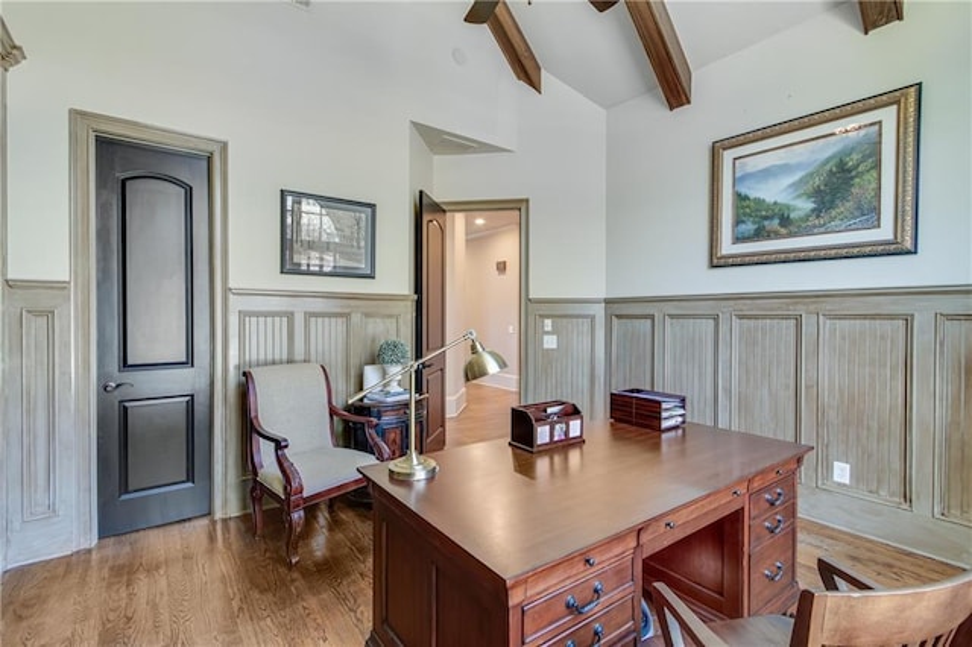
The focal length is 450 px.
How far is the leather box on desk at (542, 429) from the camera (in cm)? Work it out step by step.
Edge pixels: (510, 431), (583, 420)
Physical span: about 29.9 cm
Apparent span = sqrt((583 - 510)^2 + (431 - 420)^2) = 74 px
Distance from the camera = focal length * physical span / apparent span = 450 * 29.9 / 74 = 181.8 cm
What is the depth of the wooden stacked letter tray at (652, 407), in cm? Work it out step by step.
Edge pixels: (609, 403), (686, 415)
Physical span: about 37.0 cm
Apparent span = sqrt((686 - 609)^2 + (415 - 403)^2) = 78 px
Distance from the camera = focal length * physical span / apparent span = 450 * 37.0 / 78 = 213.5 cm
